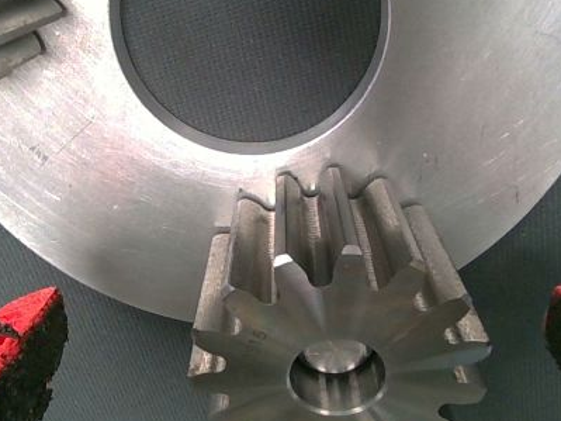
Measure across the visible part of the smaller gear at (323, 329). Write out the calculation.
Physical span ~ 4.6 cm
Edges: (205, 389), (452, 266)
Span in the image = sqrt((452 - 205)**2 + (389 - 266)**2) = 276 px
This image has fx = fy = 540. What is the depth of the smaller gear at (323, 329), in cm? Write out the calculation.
Distance = focal length * physical span / span in the image = 540 * 4.6 / 276 = 9.0 cm
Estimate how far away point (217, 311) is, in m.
0.088
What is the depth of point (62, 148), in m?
0.110
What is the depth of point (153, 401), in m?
0.144
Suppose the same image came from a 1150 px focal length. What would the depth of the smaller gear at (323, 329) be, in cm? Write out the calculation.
Distance = focal length * physical span / span in the image = 1150 * 4.6 / 276 = 19.2 cm
